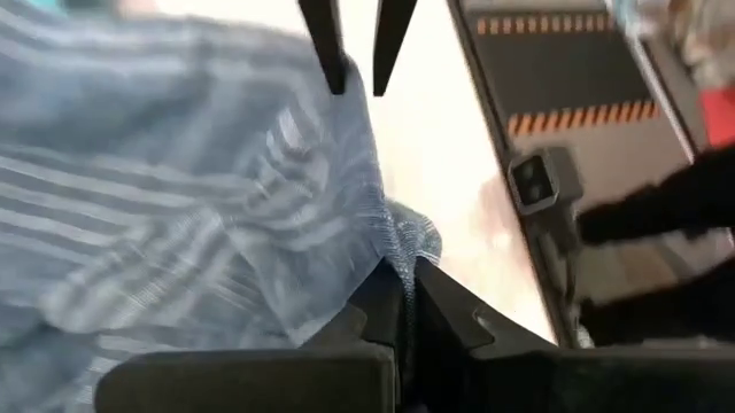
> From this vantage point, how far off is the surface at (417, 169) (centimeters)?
30.0 centimeters
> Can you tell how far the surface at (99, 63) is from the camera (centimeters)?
21.9 centimeters
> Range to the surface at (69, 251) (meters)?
0.208 meters
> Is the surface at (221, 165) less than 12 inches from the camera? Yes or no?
yes
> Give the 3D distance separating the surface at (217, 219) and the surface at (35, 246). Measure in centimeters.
9.7 centimeters
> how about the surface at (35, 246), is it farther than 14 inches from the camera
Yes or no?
no
